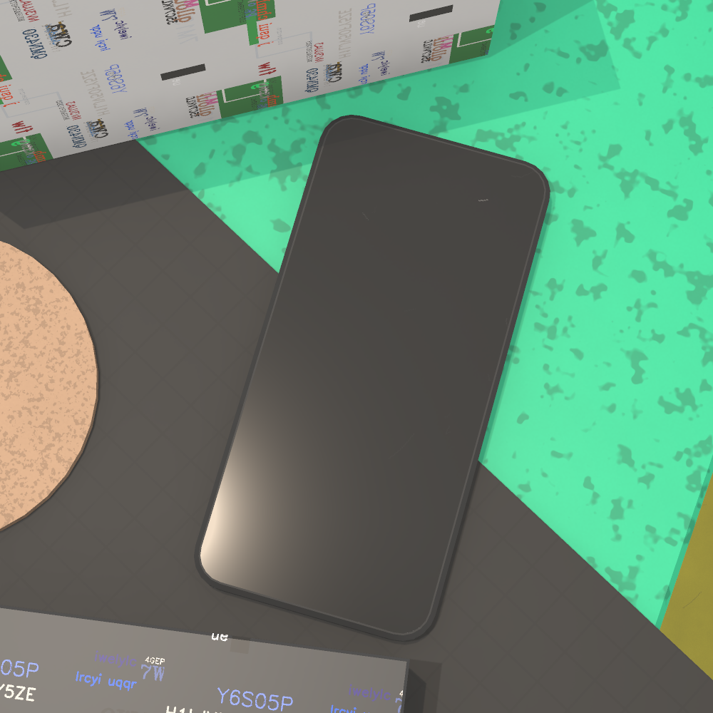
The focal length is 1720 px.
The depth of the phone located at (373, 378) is 50.6 centimetres.
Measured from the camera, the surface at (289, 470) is 50.0 centimetres away.
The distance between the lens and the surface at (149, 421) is 51.1 centimetres.
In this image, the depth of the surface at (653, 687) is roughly 49.6 centimetres.
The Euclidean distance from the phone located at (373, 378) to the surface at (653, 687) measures 12.0 centimetres.
